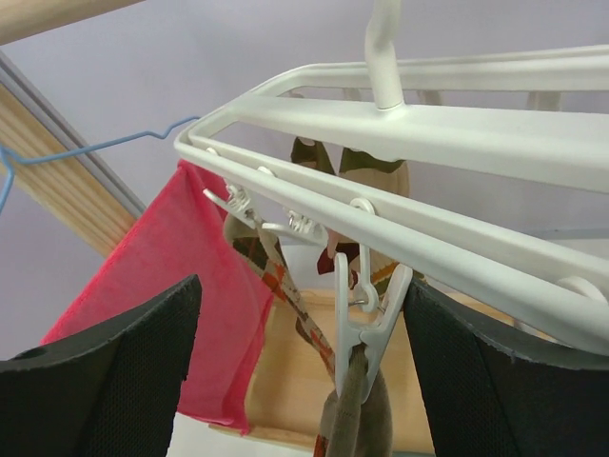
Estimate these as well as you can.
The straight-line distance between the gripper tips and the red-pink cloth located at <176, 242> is 30.1cm.
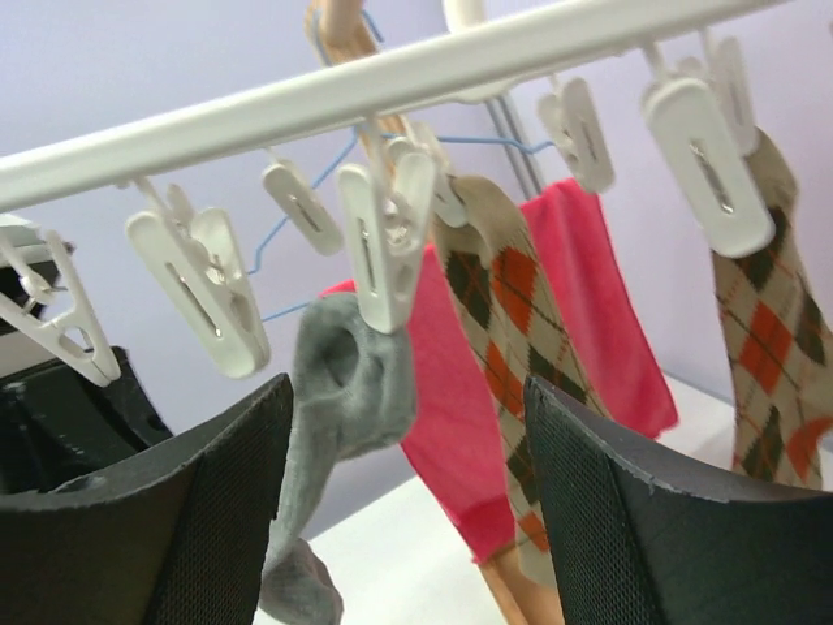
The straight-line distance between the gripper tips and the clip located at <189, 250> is 7.2cm.
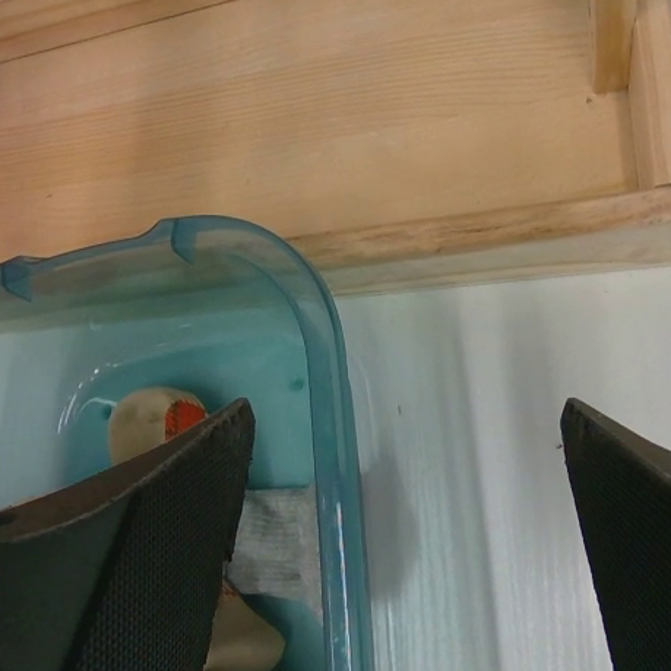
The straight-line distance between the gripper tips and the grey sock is 16.4cm.
